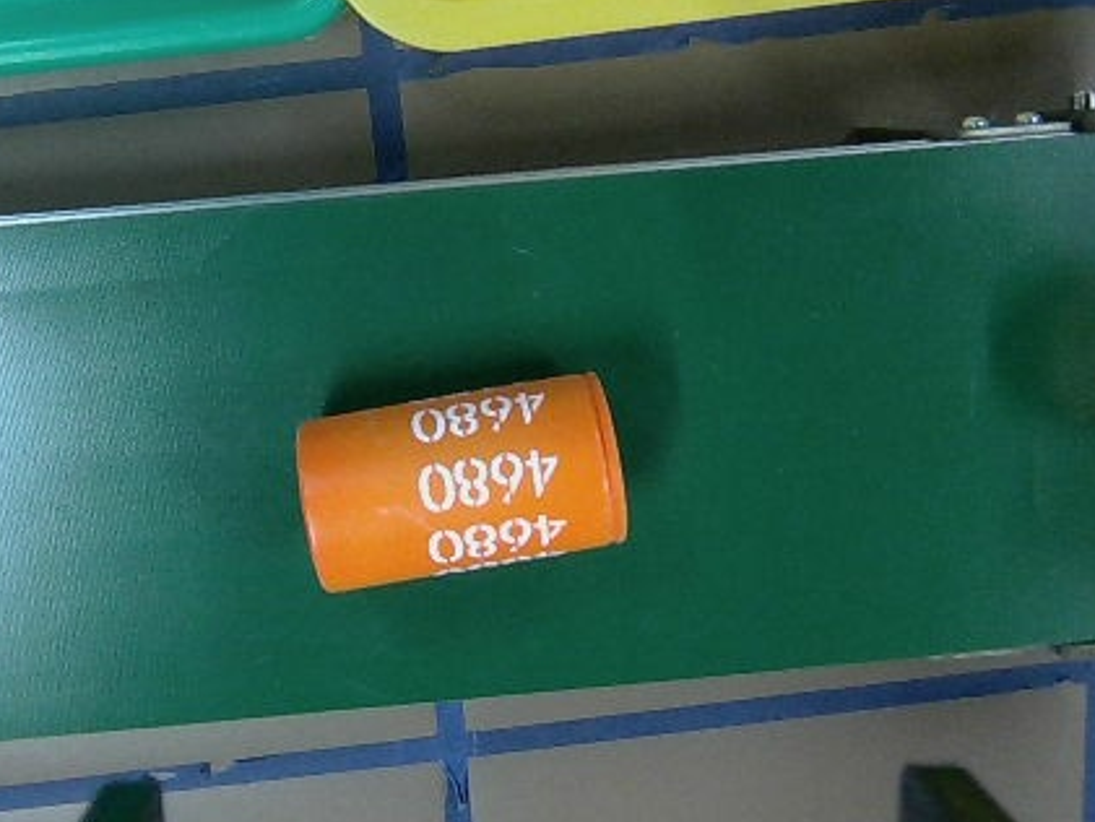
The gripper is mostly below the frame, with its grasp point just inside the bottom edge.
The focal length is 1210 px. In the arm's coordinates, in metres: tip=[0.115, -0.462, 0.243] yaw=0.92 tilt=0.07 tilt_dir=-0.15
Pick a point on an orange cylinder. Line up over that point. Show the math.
Orange cylinder: at (500, 474)
Going straight down, the gripper lands at: (463, 494)
Offset right in the picture: about 0.010 m
Offset up in the picture: about 0.005 m
Picture right, in the arm's axes = (cos(yaw), sin(yaw)) = (cos(0.92), sin(0.92)) = (0.606, 0.796)
Picture up, in the arm's axes = (-sin(yaw), cos(yaw)) = (-0.796, 0.606)
Move = offset right * picture right + offset up * picture up = 0.010 * (0.606, 0.796) + 0.005 * (-0.796, 0.606) = (0.002, 0.011) m
Target = tip + move = (0.115, -0.462) + (0.002, 0.011) = (0.117, -0.451) m
Distance to move = sqrt(0.002^2 + 0.011^2) = 0.011 m
Lined up before moving (within 0.02 m)? 0.011 < 0.02, so yes
